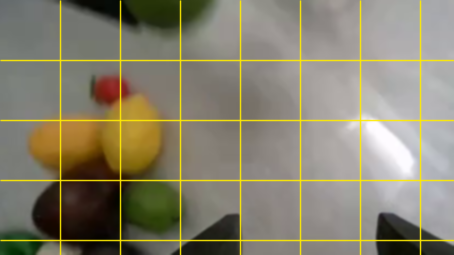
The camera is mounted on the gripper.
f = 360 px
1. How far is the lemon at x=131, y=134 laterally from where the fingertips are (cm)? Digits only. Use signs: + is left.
13.4
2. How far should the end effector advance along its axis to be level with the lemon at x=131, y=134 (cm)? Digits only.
19.9
